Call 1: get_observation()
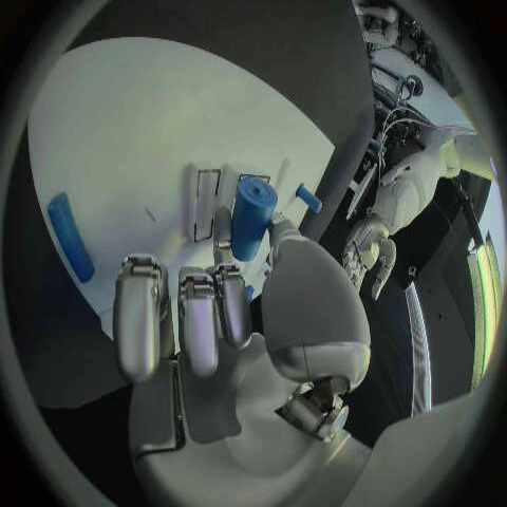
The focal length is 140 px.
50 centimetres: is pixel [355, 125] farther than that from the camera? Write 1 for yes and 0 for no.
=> 0
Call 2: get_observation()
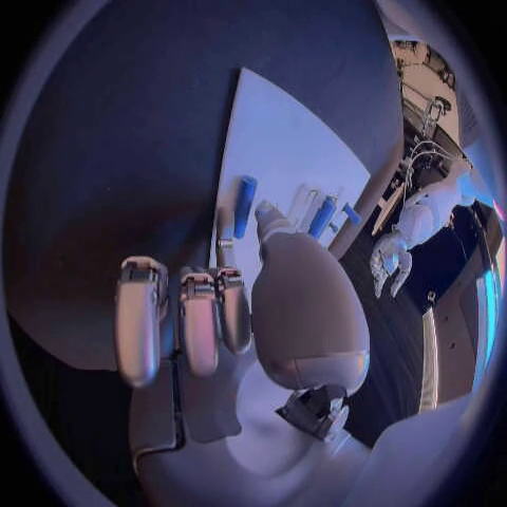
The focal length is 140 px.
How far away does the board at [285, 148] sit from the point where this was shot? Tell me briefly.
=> 12.2 centimetres.
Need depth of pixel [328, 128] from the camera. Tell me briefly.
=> The camera is 12.7 centimetres from pixel [328, 128].
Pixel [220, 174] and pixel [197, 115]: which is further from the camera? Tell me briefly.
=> Pixel [220, 174] sits farther back.
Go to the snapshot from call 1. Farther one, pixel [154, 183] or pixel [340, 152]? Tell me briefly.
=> Pixel [340, 152] is farther.
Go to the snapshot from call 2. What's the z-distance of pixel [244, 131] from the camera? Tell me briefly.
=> Somewhere near 9.6 centimetres.
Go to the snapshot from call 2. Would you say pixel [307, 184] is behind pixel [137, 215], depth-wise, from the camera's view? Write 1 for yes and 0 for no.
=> 1
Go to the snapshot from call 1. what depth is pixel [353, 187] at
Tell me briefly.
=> Looks like 120.5 centimetres.
